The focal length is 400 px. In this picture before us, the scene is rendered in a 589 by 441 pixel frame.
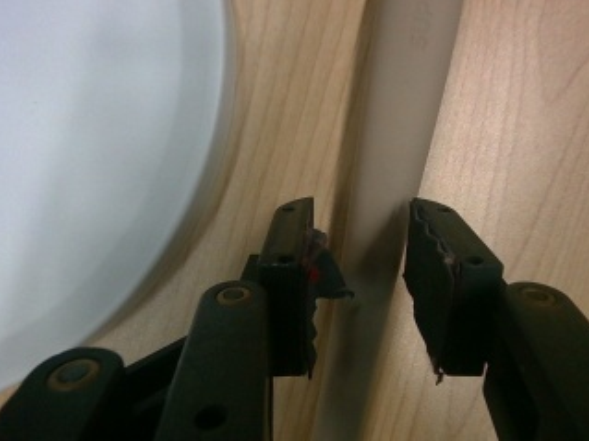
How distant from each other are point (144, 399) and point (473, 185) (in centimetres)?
10.4

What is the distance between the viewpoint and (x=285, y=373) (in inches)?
3.12

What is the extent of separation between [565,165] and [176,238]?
12.1 centimetres

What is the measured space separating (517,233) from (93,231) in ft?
0.418

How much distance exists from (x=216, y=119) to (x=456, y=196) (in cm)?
7.6

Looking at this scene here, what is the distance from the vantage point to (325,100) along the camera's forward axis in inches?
4.89

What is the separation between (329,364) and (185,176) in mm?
70

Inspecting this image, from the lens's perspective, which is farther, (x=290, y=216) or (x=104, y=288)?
(x=104, y=288)

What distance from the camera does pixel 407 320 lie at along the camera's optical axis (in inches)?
4.83

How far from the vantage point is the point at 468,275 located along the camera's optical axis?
0.070 m

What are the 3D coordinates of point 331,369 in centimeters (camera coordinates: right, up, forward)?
(1.1, -4.5, 12.0)

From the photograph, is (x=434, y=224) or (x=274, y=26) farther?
(x=274, y=26)

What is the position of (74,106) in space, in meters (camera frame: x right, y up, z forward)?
(-0.063, 0.033, 0.120)

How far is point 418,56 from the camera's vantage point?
0.106m

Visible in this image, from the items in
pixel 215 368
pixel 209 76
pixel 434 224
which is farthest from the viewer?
pixel 209 76

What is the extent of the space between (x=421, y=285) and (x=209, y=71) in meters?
0.082

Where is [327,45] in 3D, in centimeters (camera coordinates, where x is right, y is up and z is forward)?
(1.0, 5.5, 12.4)

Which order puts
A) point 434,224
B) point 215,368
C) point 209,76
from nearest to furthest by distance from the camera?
point 215,368 < point 434,224 < point 209,76

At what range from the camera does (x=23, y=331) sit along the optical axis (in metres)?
0.121

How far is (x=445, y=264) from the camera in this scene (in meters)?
0.074

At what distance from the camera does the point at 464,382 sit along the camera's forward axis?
121 millimetres

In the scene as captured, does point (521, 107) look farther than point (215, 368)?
Yes

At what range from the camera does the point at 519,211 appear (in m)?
0.120
